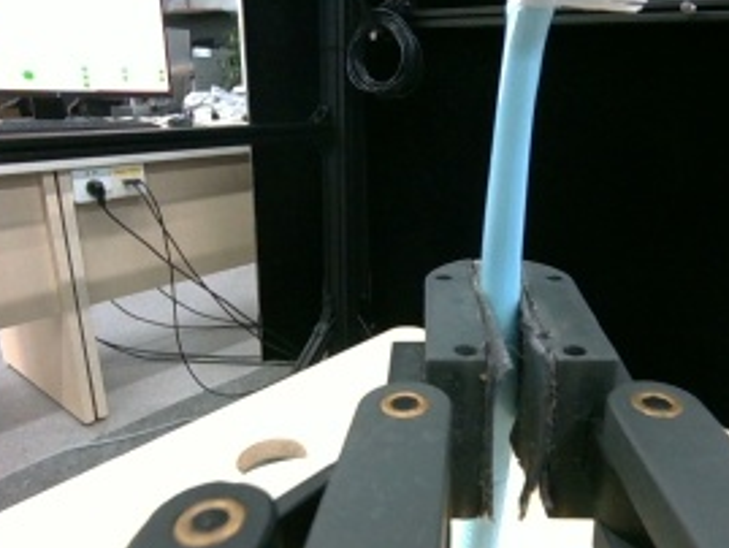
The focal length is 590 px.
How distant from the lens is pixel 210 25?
5.585m

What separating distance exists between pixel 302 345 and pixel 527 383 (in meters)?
1.551

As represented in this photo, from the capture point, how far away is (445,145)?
49.81 inches

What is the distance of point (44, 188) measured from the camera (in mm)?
1498

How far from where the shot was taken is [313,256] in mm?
1514

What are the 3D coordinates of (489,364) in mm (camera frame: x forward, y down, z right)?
(80, 12, 17)

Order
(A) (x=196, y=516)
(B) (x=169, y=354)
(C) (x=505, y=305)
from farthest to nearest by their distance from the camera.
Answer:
(B) (x=169, y=354) → (C) (x=505, y=305) → (A) (x=196, y=516)

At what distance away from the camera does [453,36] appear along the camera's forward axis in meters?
1.192

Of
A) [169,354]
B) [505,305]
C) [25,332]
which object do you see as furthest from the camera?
[169,354]

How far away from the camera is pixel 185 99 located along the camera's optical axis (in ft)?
6.578

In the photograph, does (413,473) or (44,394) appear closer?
(413,473)

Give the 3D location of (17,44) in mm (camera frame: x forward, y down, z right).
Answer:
(1645, -593, -884)

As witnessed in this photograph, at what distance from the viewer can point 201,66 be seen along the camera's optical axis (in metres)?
5.446

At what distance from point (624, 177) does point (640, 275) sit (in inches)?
7.29

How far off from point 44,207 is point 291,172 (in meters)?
0.593

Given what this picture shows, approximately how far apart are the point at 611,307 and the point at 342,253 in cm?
64.7

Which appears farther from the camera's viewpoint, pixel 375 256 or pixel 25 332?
pixel 25 332

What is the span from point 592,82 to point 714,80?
210mm

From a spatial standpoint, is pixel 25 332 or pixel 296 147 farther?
pixel 25 332

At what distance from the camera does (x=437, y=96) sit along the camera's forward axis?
4.100 feet

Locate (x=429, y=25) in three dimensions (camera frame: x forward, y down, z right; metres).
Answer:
(1.207, -0.515, 0.137)

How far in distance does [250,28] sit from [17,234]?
74.0 centimetres

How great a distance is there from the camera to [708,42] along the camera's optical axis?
88.5 cm
